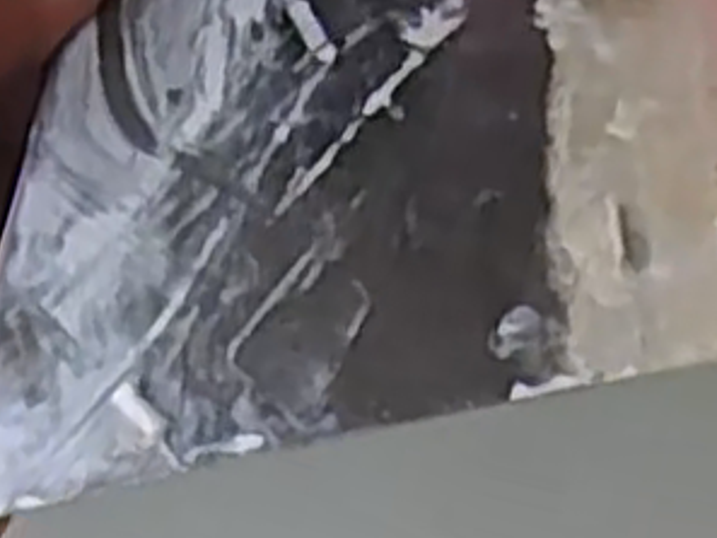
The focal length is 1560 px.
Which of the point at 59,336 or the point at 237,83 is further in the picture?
the point at 237,83

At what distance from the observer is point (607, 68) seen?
8.21 inches

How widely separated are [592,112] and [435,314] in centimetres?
3.8

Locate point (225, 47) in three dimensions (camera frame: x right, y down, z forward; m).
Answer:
(-0.019, -0.032, 0.228)

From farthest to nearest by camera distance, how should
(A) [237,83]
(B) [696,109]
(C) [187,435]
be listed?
(A) [237,83], (B) [696,109], (C) [187,435]

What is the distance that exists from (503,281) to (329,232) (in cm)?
2.3

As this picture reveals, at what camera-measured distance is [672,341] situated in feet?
0.57

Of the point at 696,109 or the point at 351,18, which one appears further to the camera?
the point at 351,18

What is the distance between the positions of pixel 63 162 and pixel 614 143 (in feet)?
0.24

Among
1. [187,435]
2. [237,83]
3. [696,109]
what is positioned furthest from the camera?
[237,83]

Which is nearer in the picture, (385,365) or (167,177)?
(385,365)

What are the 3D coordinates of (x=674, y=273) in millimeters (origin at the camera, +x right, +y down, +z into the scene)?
(35, 1, 182)

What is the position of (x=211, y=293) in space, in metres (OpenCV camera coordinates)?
(-0.018, 0.003, 0.192)

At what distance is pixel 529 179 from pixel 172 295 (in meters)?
0.05

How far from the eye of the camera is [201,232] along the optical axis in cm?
20.1

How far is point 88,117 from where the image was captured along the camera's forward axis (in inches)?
8.74

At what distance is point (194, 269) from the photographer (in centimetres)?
19.6

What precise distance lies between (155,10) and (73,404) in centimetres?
7.6

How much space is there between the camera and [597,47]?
0.696 feet

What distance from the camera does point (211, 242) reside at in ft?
0.65

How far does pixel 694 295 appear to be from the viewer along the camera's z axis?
7.04 inches

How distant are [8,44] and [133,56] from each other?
1.9 cm

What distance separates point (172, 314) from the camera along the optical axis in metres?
0.19
